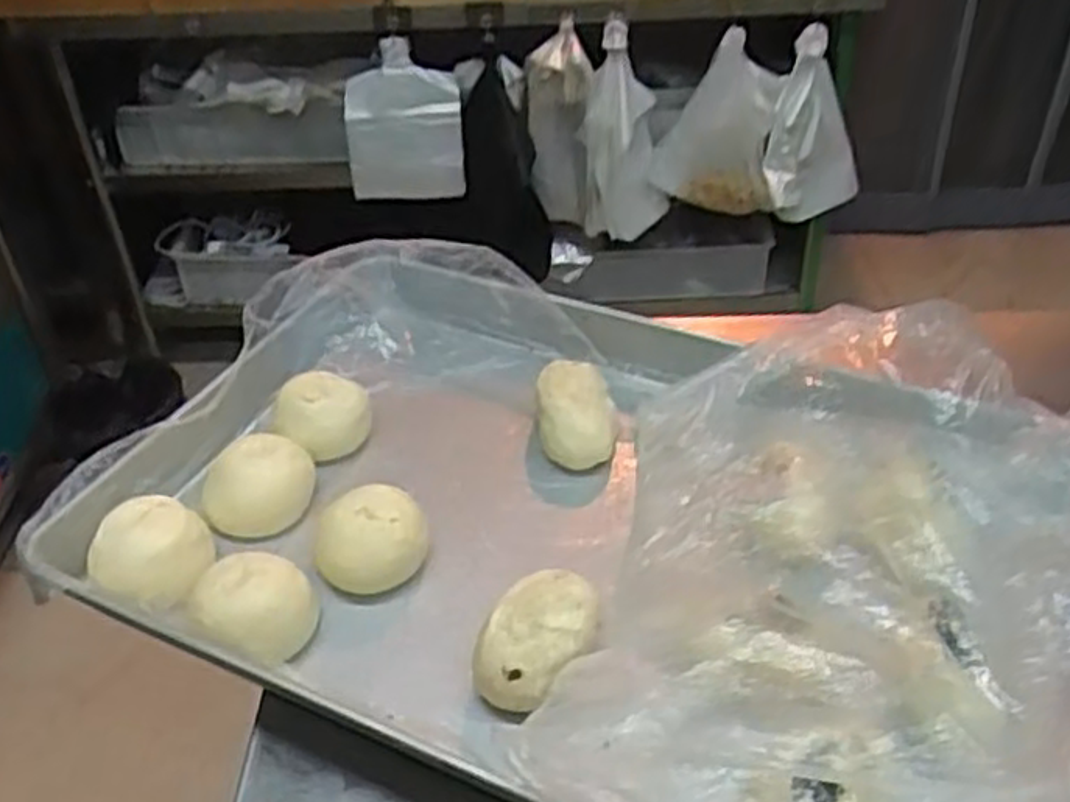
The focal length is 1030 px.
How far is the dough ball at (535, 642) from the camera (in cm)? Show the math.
Edge pixels: (585, 578), (479, 697)
Actual size ≈ 9.1 cm
Size in pixels = √((585 - 479)² + (697 - 578)²) = 159 px
Distance = focal length · actual size / size in pixels = 1030 · 9.1 / 159 = 58.9 cm
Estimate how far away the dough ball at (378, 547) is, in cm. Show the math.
Edge pixels: (314, 539), (430, 539)
Actual size ≈ 7.4 cm
Size in pixels = 430 - 314 = 116 px
Distance = focal length · actual size / size in pixels = 1030 · 7.4 / 116 = 65.7 cm
